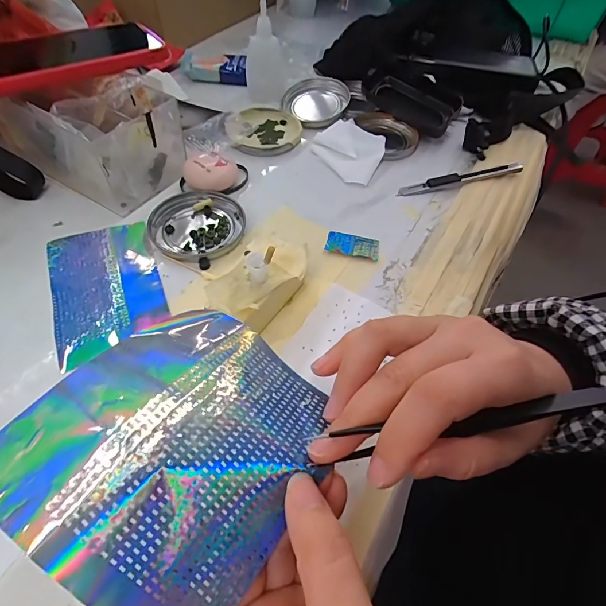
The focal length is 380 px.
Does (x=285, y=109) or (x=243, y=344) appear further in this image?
(x=285, y=109)

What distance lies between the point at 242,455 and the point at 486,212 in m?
0.314

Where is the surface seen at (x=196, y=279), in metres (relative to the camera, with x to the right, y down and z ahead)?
(-0.083, -0.018, 0.296)

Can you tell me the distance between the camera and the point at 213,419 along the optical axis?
15.8 cm

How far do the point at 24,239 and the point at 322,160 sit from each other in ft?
0.914

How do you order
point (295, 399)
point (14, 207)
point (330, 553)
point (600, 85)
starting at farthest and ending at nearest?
point (600, 85) → point (14, 207) → point (295, 399) → point (330, 553)

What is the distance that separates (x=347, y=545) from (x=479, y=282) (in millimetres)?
239

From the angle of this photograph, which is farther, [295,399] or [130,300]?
[130,300]

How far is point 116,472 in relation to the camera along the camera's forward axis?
0.446 feet

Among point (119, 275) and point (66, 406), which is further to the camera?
point (119, 275)

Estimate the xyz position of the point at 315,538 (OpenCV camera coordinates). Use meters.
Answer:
(0.005, 0.084, 0.135)

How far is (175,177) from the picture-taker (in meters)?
0.375

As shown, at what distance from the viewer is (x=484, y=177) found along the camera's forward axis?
0.380m

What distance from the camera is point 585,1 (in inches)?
21.60

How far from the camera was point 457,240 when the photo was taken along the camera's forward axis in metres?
0.331

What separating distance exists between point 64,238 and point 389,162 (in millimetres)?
315

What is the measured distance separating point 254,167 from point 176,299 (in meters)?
0.169

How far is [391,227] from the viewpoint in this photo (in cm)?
34.3

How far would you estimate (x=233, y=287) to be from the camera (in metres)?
0.252

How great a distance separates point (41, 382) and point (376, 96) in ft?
1.388

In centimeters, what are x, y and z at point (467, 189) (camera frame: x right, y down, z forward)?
(16.2, -11.1, 37.3)

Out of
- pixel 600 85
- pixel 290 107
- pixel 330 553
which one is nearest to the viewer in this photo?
pixel 330 553

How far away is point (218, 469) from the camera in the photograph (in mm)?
148
